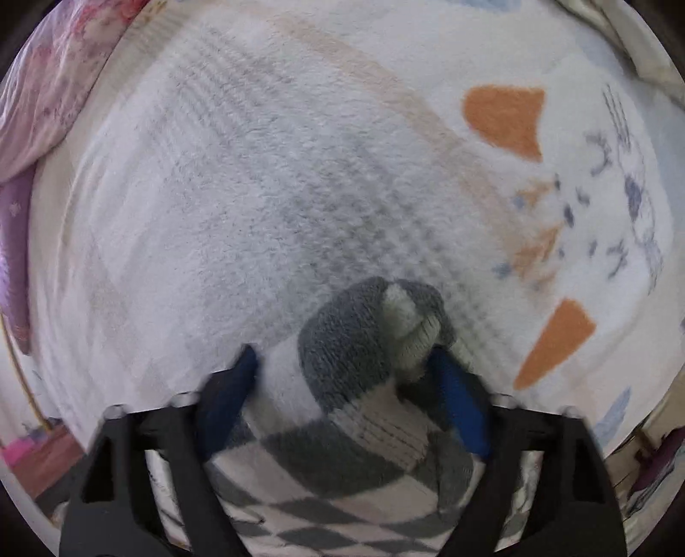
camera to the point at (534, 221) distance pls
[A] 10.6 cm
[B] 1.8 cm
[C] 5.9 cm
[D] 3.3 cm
[A] 10.6 cm

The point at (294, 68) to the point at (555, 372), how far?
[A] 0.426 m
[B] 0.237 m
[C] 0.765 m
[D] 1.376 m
[B] 0.237 m

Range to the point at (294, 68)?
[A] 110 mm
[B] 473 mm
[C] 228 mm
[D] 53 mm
[A] 110 mm

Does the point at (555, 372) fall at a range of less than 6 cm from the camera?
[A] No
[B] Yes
[A] No

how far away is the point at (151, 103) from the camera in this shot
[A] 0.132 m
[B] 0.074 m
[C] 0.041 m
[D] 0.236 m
[A] 0.132 m

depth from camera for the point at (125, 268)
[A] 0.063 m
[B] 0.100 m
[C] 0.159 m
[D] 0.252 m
[C] 0.159 m

